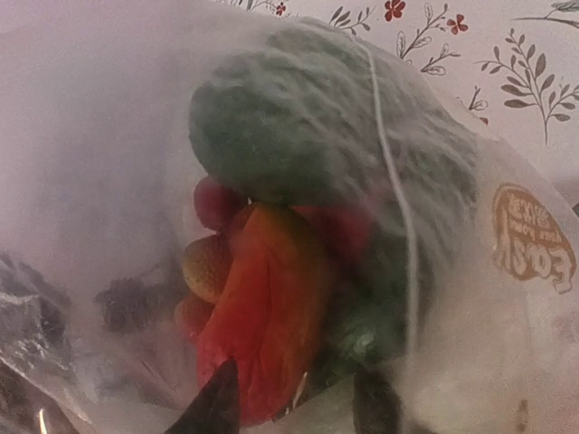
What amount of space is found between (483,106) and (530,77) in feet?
0.095

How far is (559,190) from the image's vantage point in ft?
0.324

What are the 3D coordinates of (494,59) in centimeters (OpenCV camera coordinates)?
(9.9, -7.6, 11.4)

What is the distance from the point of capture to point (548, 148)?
0.101 metres

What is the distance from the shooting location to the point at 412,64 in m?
0.152

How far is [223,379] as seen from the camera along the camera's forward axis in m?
0.079

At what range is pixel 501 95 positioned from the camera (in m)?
0.115

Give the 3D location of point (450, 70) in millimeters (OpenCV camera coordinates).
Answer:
(83, -75, 134)

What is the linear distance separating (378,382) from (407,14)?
0.186 m

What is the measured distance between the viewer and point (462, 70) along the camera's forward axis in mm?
129

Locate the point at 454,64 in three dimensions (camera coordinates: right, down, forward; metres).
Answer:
(0.085, -0.078, 0.132)

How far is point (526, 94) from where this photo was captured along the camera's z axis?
10.5cm

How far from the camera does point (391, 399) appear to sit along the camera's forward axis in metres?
0.065

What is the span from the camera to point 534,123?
0.105 meters
